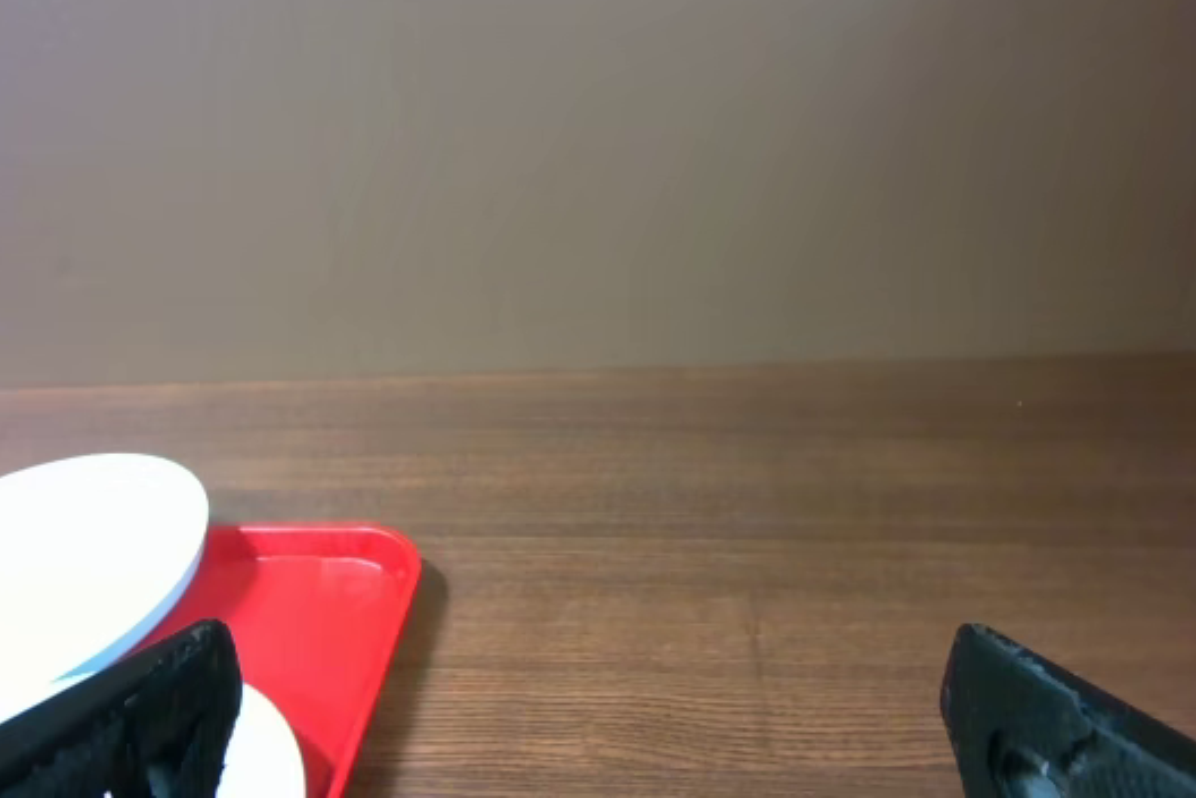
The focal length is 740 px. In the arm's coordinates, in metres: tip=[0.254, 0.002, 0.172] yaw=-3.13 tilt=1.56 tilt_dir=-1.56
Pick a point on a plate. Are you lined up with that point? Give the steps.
Plate: pixel (32, 583)
Going straight down, the gripper lands: below the picture
Gap right in the picture ~ -0.307 m
Gap up in the picture ~ 0.237 m
Picture right, in the arm's axes = (cos(yaw), sin(yaw)) = (cos(-3.13), sin(-3.13)) = (-1.000, -0.012)
Picture up, in the arm's axes = (-sin(yaw), cos(yaw)) = (0.012, -1.000)
Move = gap right * picture right + gap up * picture up = -0.307 * (-1.000, -0.012) + 0.237 * (0.012, -1.000) = (0.310, -0.233) m
New position = tip + move = (0.254, 0.002) + (0.310, -0.233) = (0.564, -0.231) m
Length of the move = sqrt(0.310**2 + (-0.233)**2) = 0.388 m
Lined up (within 0.02 m)? 0.388 >= 0.02, so no
